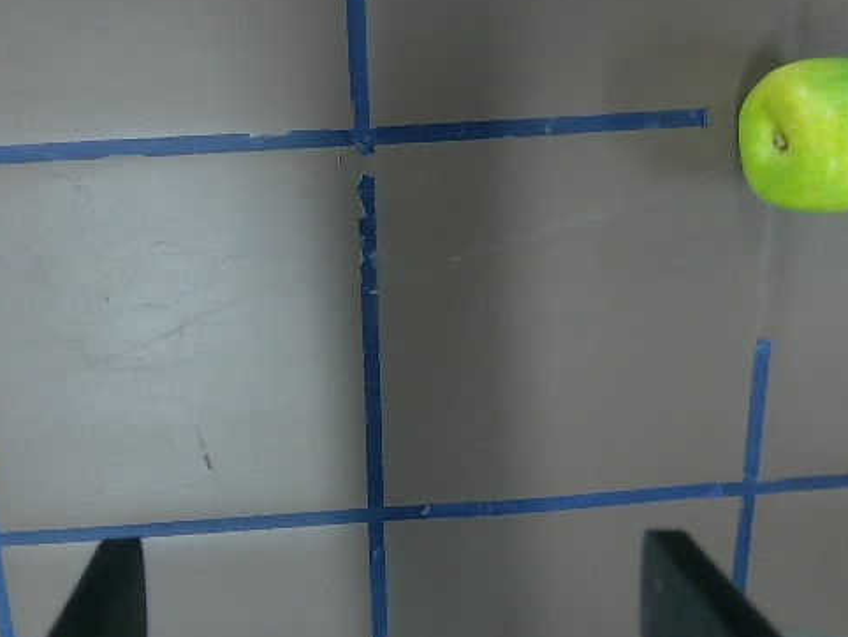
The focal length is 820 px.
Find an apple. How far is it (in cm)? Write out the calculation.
Location: (810, 122)
Edge pixels: (810, 60), (810, 212)
Size in the image = 212 - 60 = 152 px
True size ≈ 8.0 cm
Distance = focal length * true size / size in the image = 820 * 8.0 / 152 = 43.2 cm
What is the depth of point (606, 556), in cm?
55.5
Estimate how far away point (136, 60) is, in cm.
44.3
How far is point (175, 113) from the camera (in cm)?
45.3
